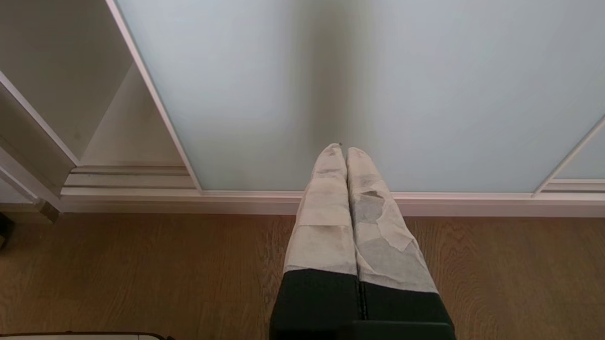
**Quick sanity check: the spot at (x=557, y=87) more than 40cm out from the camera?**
Yes.

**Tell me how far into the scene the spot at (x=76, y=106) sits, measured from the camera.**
89.4cm.

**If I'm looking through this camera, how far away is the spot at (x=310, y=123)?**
66.1cm.

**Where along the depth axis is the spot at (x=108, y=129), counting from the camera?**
98.4cm.

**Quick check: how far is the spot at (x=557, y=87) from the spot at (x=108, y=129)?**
108.3cm.

